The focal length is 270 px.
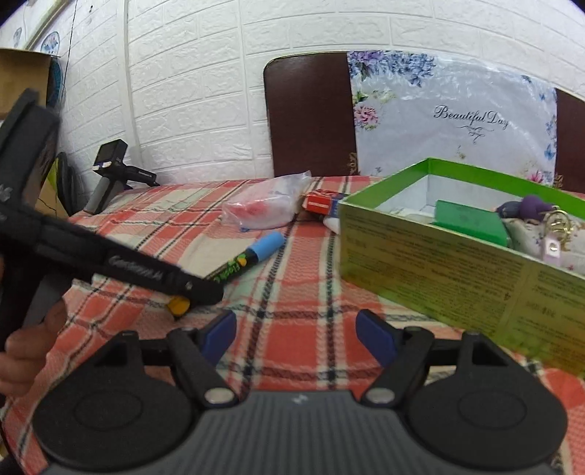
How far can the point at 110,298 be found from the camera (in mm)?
220

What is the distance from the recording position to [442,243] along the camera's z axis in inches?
5.66

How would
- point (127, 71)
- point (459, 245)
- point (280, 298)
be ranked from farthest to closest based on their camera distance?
point (127, 71) > point (280, 298) > point (459, 245)

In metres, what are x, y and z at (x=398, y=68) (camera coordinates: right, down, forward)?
(0.178, -0.333, 0.387)

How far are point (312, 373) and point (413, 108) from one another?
1.561 feet

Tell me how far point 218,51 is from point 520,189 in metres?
0.593

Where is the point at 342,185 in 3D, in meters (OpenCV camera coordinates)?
(0.071, -0.110, 0.437)

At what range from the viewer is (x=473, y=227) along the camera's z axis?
0.166 metres

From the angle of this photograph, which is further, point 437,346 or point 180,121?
point 180,121

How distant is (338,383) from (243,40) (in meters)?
0.599

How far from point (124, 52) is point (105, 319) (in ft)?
2.250

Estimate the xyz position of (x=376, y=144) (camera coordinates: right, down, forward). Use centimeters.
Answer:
(14.3, -20.3, 46.9)

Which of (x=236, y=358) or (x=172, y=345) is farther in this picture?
(x=236, y=358)

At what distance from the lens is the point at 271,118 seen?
19.33 inches

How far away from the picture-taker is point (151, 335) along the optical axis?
0.577 feet

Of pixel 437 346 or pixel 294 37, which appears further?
pixel 294 37

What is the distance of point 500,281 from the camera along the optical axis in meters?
0.124

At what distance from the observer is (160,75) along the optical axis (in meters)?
0.479

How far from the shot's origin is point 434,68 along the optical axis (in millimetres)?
370

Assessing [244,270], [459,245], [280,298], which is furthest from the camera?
[244,270]

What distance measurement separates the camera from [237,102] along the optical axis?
49.7 centimetres

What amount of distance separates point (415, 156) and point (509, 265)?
0.411 m
